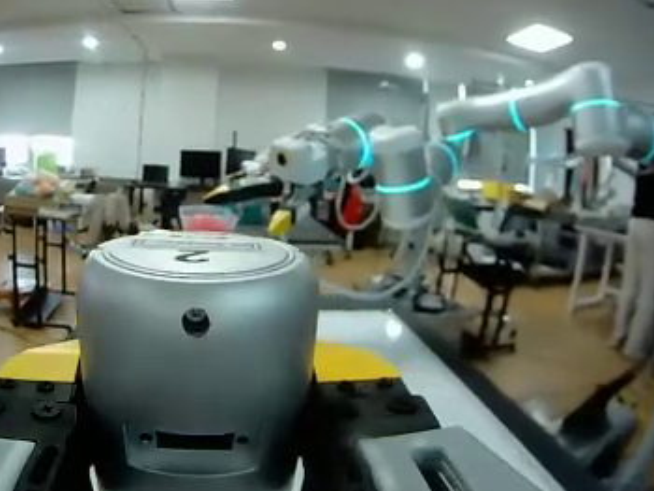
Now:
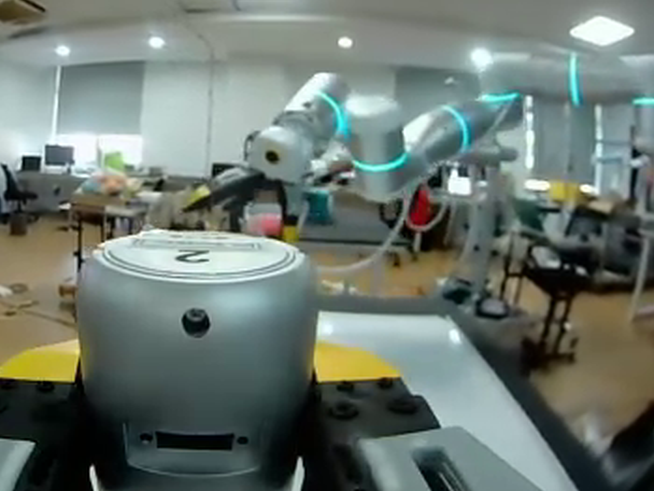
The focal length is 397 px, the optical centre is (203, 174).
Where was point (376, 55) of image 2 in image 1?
[311, 58]
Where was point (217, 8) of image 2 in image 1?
[153, 9]
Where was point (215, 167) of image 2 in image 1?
[146, 168]
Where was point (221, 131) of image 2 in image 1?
[152, 132]
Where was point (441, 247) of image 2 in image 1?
[375, 245]
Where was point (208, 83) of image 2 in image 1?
[141, 84]
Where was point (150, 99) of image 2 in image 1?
[82, 100]
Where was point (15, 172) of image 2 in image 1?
out of view
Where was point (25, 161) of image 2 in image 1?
out of view
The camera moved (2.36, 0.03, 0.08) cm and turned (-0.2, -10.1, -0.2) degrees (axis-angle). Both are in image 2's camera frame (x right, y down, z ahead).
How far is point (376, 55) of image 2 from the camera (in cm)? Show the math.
Match in image 1: (311, 58)
Lens distortion: too large to triangulate
Depth ≈ 473.4 cm
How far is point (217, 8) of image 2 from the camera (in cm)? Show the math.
Match in image 1: (153, 9)
Lens distortion: too large to triangulate
Depth ≈ 391.5 cm
